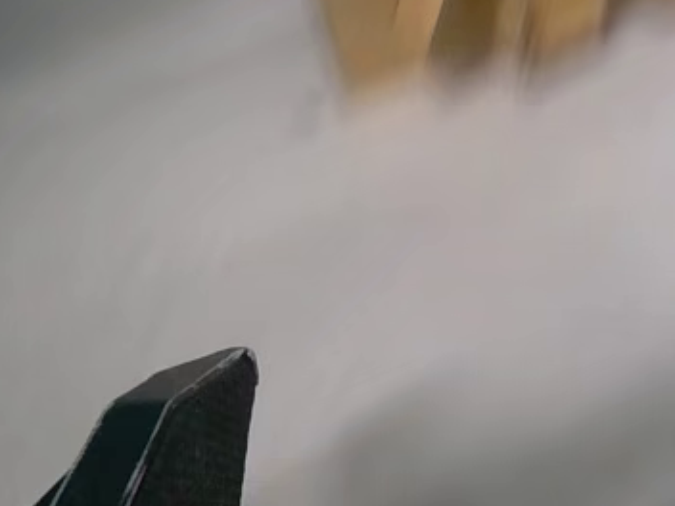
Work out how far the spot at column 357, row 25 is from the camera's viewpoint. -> 20.0 centimeters
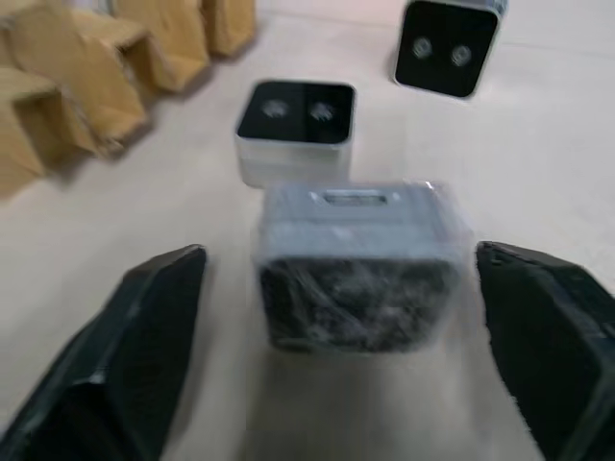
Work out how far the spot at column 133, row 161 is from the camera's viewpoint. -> 15.3 centimeters
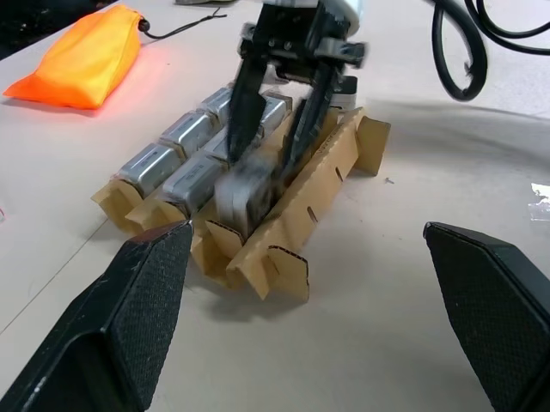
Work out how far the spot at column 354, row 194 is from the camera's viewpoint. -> 27.5 centimeters
